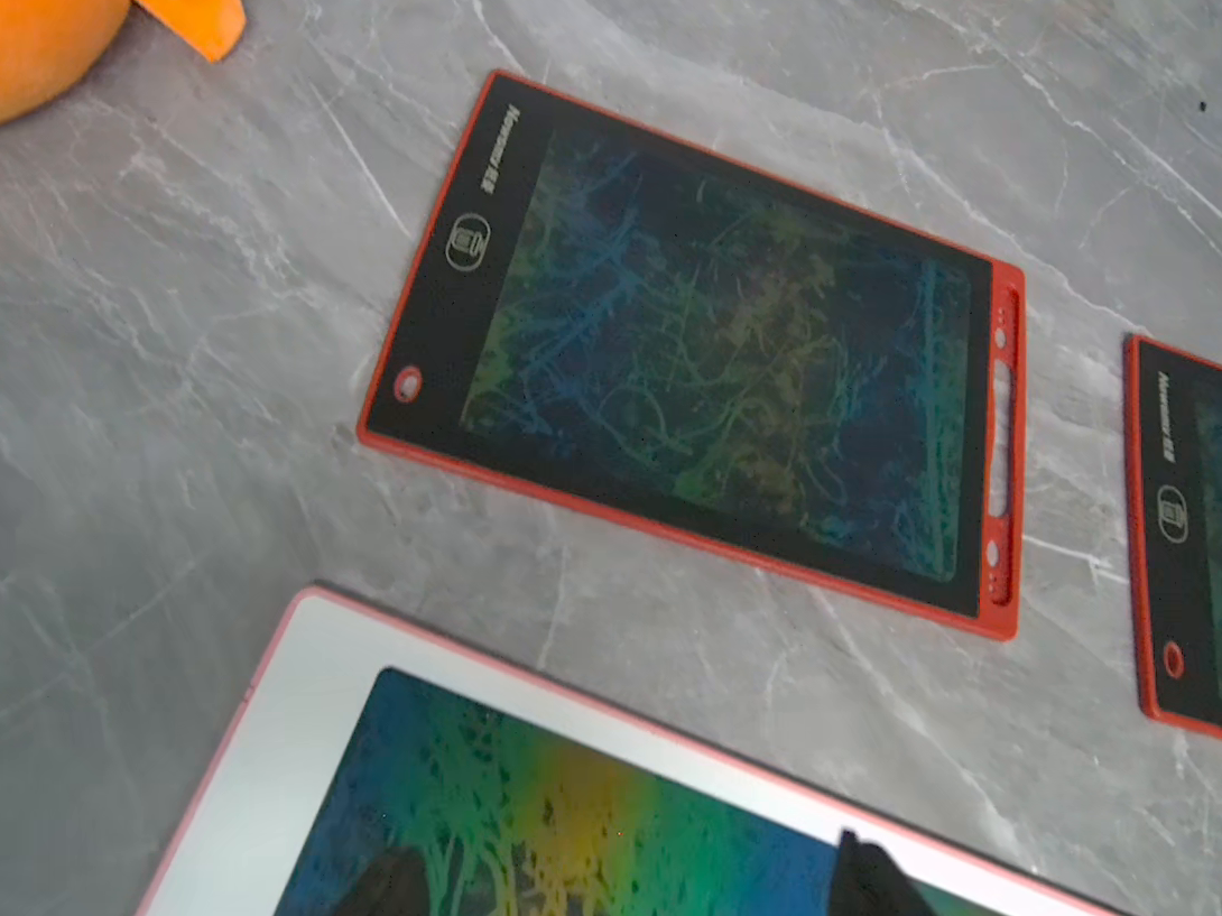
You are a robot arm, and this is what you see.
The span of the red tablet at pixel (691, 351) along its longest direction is 22 cm.
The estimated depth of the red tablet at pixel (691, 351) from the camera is 26 cm.
